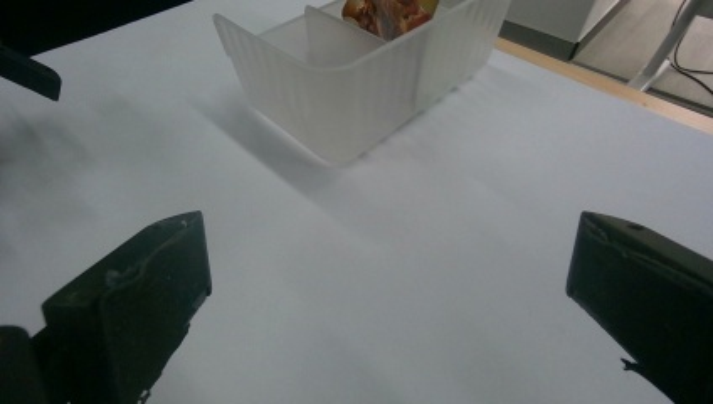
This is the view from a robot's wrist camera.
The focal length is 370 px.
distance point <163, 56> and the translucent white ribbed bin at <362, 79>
approx 11.2 inches

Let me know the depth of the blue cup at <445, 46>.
I can't see the blue cup here.

